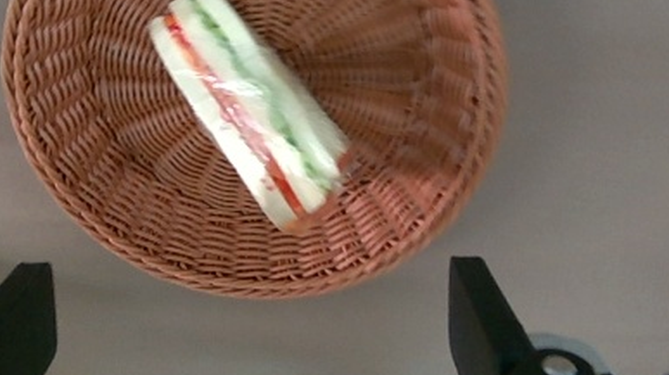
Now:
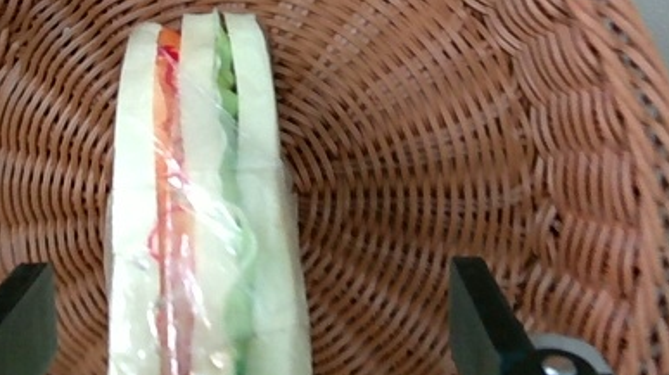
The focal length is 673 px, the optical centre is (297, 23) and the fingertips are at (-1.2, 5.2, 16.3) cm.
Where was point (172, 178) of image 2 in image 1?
[214, 85]
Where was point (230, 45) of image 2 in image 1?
[201, 5]
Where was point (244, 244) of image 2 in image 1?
[263, 92]
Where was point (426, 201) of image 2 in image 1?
[359, 47]
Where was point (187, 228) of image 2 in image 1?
[235, 101]
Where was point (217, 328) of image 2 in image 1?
[270, 130]
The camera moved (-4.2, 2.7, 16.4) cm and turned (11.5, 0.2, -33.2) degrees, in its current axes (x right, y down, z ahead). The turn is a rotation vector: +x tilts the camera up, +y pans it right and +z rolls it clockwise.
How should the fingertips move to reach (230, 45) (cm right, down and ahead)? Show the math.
Same point in image 1: (201, 5)
Lens distortion: small
Without the rotation = (201, 5) rotated by (-11.5, -0.2, 33.2) degrees = (186, 83)
Disparity in x = 186 - 230 = -44 px
Pixels from centre = 186 - 297 = -111 px
Depth = (focal length · move right - pixels from centre · move ahead) / disparity = (673 · (-4.2) - (-111) · 16.4) / (-44) = (-2826.6 - (-1820.4)) / (-44) = -1006.2 / (-44) = 22.9 cm
Right of the camera = (x - centre x) · depth / focal length = (230 - 297) · 22.9 / 673 = -2.3 cm
Down from the camera = (y - centre y) · depth / focal length = (45 - 23) · 22.9 / 673 = 0.7 cm
From the fingertips = (right, down, depth) - fingertips = (-2.3, 0.7, 22.9) - (-1.2, 5.2, 16.3) = (-1.1, -4.5, 6.6) cm
Between the fingers? no
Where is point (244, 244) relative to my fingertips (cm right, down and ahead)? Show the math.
Same point in image 1: (263, 92)
Lens distortion: small
Without the rotation = (263, 92) rotated by (-11.5, -0.2, 33.2) degrees = (187, 193)
Disparity in x = 187 - 244 = -57 px
Pixels from centre = 187 - 297 = -110 px
Depth = (focal length · move right - pixels from centre · move ahead) / disparity = (673 · (-4.2) - (-110) · 16.4) / (-57) = (-2826.6 - (-1804)) / (-57) = -1022.6 / (-57) = 17.9 cm
Right of the camera = (x - centre x) · depth / focal length = (244 - 297) · 17.9 / 673 = -1.4 cm
Down from the camera = (y - centre y) · depth / focal length = (244 - 23) · 17.9 / 673 = 5.9 cm
From the fingertips = (right, down, depth) - fingertips = (-1.4, 5.9, 17.9) - (-1.2, 5.2, 16.3) = (-0.2, 0.7, 1.6) cm
Between the fingers? no
